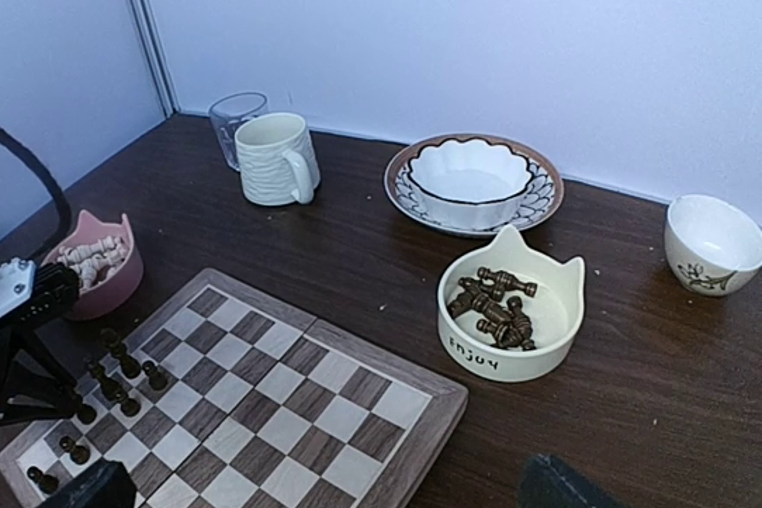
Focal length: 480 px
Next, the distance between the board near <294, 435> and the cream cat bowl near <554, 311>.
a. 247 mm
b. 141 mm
a. 247 mm
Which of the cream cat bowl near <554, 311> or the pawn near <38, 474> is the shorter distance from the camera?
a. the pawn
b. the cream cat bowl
a. the pawn
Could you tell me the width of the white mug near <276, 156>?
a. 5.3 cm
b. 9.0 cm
b. 9.0 cm
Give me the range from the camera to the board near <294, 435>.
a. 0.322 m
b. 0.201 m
a. 0.322 m
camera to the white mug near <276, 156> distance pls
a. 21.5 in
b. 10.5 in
a. 21.5 in
